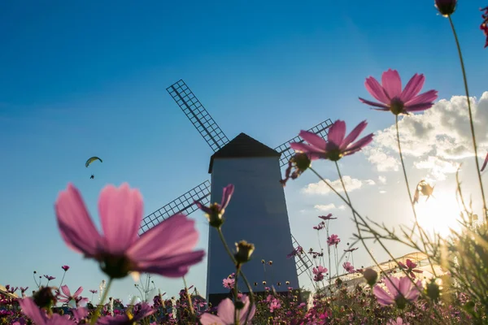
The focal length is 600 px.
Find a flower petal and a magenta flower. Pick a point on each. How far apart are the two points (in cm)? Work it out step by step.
Flower petal: pixel (76, 223), depth ~ 28.9 cm
Magenta flower: pixel (125, 237), depth ~ 29.8 cm
Offset across the image ~ 2.4 cm
Depth offset = 29.8 - 28.9 = 0.9 cm
Distance = sqrt(offset across the image**2 + depth offset**2) = sqrt(2.4**2 + 0.9**2) = 2.6 cm
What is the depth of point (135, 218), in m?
0.299
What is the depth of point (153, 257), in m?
0.304
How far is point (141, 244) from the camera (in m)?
0.300
